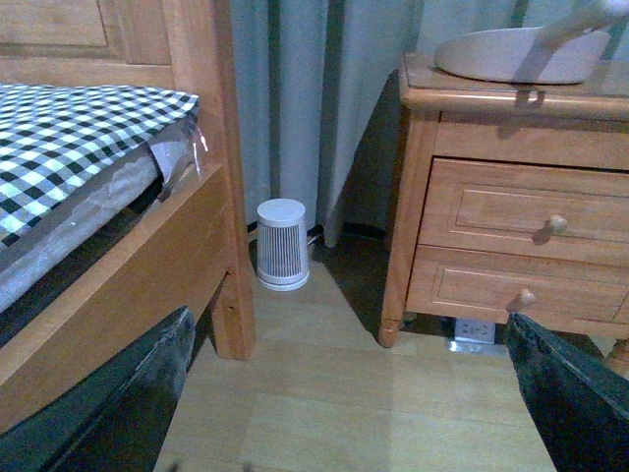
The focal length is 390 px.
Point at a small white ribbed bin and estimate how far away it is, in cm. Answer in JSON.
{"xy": [282, 244], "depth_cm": 87.7}
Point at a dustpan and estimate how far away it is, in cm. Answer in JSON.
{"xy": [521, 55], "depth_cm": 49.6}
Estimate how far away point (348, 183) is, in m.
0.942
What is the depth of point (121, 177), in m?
0.346
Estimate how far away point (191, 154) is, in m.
0.466
